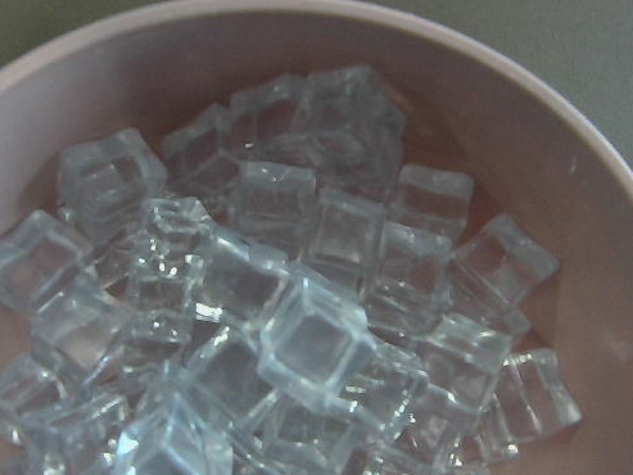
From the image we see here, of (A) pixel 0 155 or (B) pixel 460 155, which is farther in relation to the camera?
(B) pixel 460 155

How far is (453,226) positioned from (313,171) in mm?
44

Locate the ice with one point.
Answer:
[256, 338]

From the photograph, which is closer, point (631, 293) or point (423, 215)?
point (631, 293)

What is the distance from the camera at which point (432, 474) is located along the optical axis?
185 millimetres

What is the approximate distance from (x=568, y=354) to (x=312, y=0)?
12.9 centimetres

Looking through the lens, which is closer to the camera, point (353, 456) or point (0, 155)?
point (0, 155)

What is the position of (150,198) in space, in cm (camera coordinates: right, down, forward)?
(-4.8, -1.1, 17.1)

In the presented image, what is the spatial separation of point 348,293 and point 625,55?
5.81 inches

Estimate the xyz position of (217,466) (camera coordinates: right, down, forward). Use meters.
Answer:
(-0.025, 0.058, 0.149)

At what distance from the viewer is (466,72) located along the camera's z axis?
0.129 m

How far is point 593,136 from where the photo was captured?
12.8 centimetres

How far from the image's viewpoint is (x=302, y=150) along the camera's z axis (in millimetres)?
163

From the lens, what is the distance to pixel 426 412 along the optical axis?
0.177 meters

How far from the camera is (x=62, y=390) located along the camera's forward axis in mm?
167

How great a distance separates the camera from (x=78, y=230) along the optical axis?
0.556 feet

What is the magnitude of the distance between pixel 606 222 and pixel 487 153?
0.116ft

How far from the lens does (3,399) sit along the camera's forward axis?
0.167 metres
